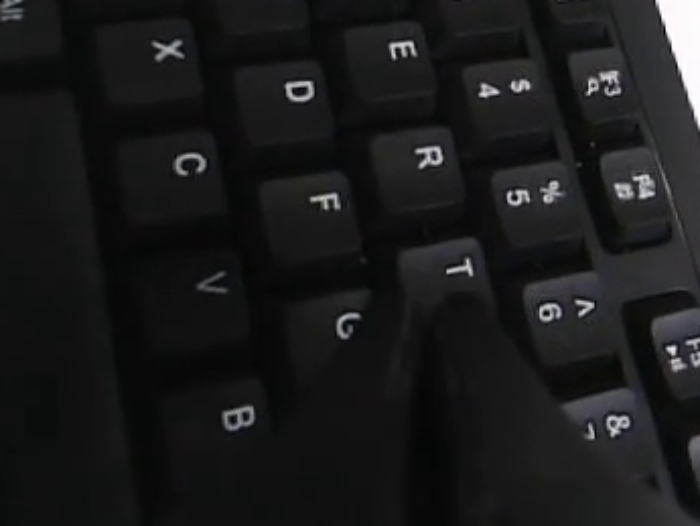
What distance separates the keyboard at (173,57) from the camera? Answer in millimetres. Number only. 156
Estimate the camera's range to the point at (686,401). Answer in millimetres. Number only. 163
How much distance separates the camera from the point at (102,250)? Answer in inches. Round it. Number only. 6
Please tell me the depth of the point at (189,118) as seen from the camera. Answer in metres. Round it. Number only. 0.16
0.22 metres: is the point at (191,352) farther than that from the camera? no
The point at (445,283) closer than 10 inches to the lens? yes
